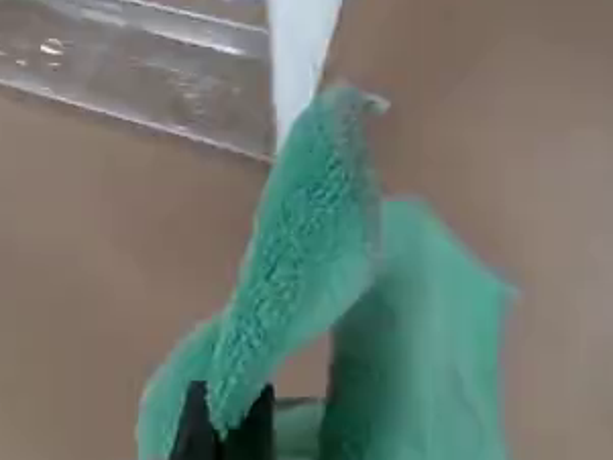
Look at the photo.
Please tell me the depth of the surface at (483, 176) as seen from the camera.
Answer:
around 48.1 cm
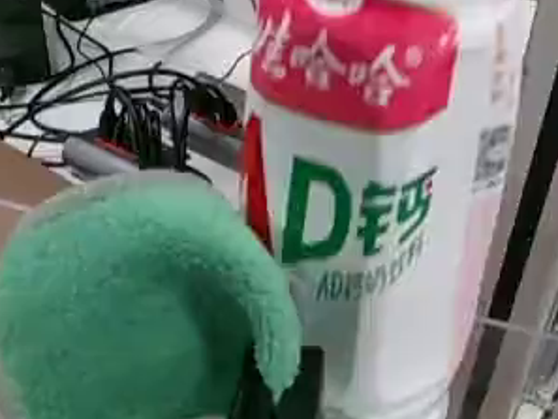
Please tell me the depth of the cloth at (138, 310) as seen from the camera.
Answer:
around 15.1 cm
